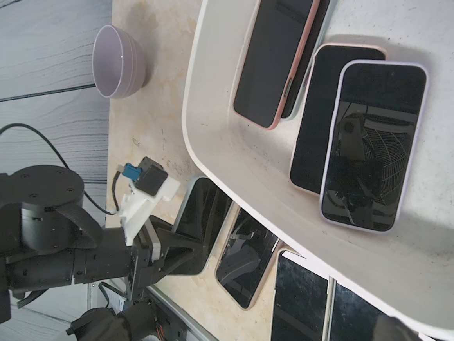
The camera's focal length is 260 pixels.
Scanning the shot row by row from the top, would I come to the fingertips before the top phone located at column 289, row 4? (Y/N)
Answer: N.
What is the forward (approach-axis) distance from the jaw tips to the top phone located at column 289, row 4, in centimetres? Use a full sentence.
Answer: The forward distance from the fingertips along the gripper's axis to the top phone located at column 289, row 4 is 27.3 centimetres.
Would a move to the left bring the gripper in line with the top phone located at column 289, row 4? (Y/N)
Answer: N
